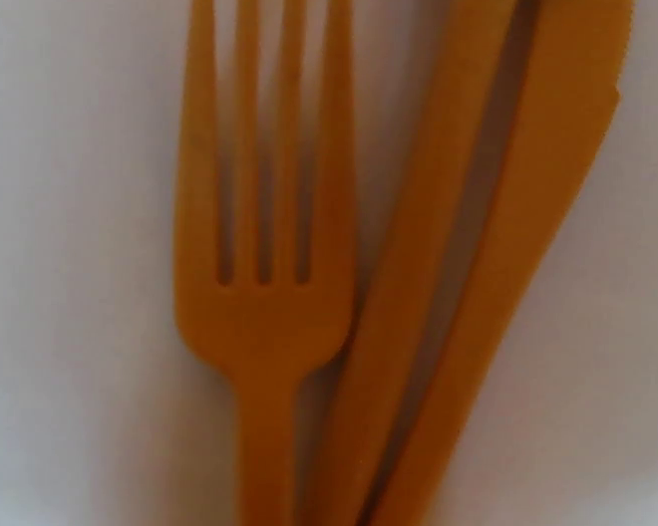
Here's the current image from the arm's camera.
- is the utensils located at <269, 329> closer than 12 cm to the camera
[1] Yes
[2] No
- 1
- is the point at <169, 74> closer than 4.4 cm to the camera
[1] Yes
[2] No
- 2
- is the point at <494, 366> closer than 18 cm to the camera
[1] Yes
[2] No
- 1
- is the point at <334, 507> closer than 3.8 cm to the camera
[1] Yes
[2] No
- 2
